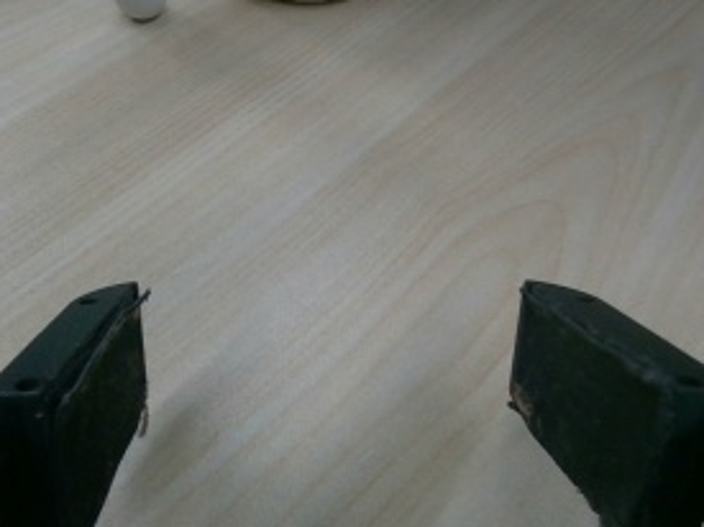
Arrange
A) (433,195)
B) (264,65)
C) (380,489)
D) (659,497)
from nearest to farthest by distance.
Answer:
(659,497), (380,489), (433,195), (264,65)

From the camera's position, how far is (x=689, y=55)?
19.5 centimetres

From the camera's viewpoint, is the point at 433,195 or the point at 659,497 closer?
the point at 659,497

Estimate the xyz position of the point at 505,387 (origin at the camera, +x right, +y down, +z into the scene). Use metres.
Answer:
(0.033, 0.027, 0.124)

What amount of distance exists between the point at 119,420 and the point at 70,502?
0.055 feet

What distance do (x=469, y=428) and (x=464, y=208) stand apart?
58 millimetres

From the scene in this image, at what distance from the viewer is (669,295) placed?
142 millimetres

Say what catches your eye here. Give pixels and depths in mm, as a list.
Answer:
- table (321, 162): 153 mm

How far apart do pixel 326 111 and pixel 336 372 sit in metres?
0.081

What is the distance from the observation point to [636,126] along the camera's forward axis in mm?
173

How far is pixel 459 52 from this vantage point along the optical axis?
184 millimetres

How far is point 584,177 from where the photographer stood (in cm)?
16.0

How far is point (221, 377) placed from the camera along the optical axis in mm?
118

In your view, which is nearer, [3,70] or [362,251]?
[362,251]

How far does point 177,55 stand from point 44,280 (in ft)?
0.283

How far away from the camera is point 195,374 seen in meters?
0.117

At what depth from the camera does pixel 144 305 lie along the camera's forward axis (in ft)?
0.409

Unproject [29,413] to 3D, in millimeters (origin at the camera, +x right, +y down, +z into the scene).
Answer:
(-36, 17, 58)
